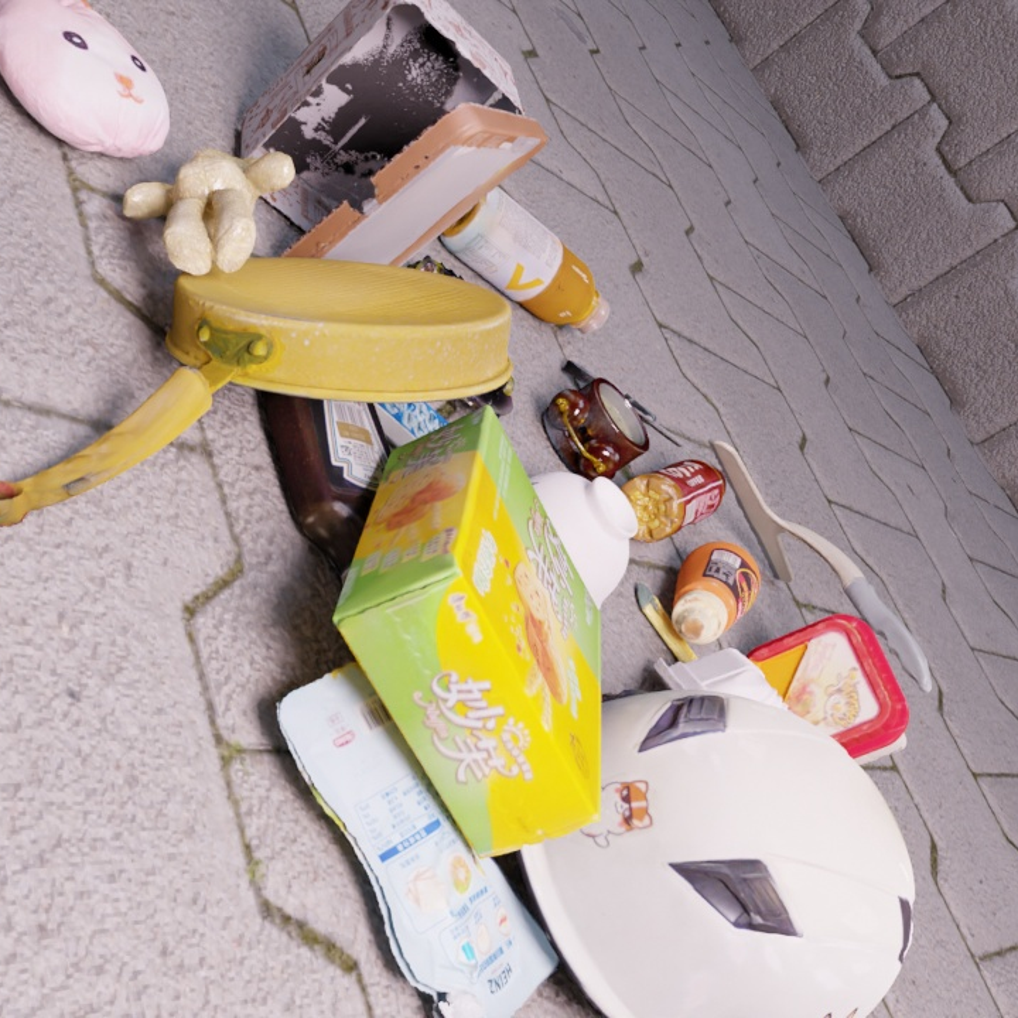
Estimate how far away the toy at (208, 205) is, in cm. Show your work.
Opposite edges: (129, 188), (287, 186)
True size ~ 9.4 cm
Size in the image = sqrt((287 - 129)**2 + (188 - 186)**2) = 158 px
Focal length ~ 1300 px
Depth = focal length * true size / size in the image = 1300 * 9.4 / 158 = 77.3 cm
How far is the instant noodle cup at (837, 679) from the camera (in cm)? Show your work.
Opposite edges: (804, 625), (865, 764)
True size ~ 12.7 cm
Size in the image = sqrt((865 - 804)**2 + (764 - 625)**2) = 152 px
Depth = focal length * true size / size in the image = 1300 * 12.7 / 152 = 108.6 cm
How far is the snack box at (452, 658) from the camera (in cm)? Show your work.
Opposite edges: (392, 452), (589, 824)
True size ~ 22.7 cm
Size in the image = sqrt((589 - 392)**2 + (824 - 452)**2) = 421 px
Depth = focal length * true size / size in the image = 1300 * 22.7 / 421 = 70.1 cm
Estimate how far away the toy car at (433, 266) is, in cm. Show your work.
Opposite edges: (428, 255), (459, 413)
True size ~ 12.4 cm
Size in the image = sqrt((459 - 428)**2 + (413 - 255)**2) = 161 px
Depth = focal length * true size / size in the image = 1300 * 12.4 / 161 = 100.1 cm
